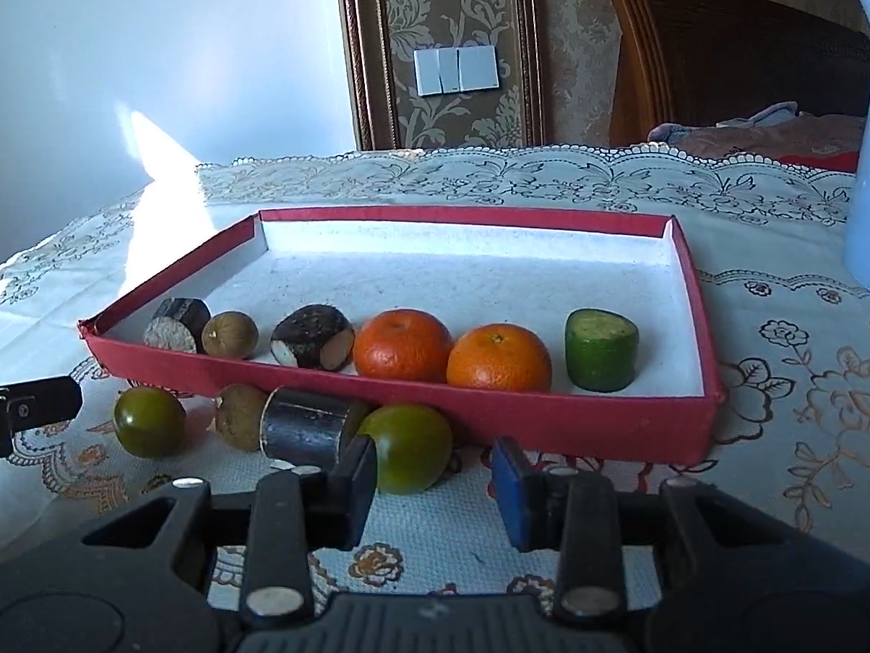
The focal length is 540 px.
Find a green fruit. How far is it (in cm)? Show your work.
Location: (410, 433)
Endpoints: (395, 404), (424, 489)
Apparent size = sqrt((424 - 395)^2 + (489 - 404)^2) = 90 px
Actual size: about 3.2 cm
Distance from the camera = focal length * actual size / apparent size = 540 * 3.2 / 90 = 19.2 cm
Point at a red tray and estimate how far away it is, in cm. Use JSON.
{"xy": [475, 267], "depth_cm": 34.6}
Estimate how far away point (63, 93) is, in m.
0.736
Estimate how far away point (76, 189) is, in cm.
81.9
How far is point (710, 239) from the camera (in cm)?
36.4
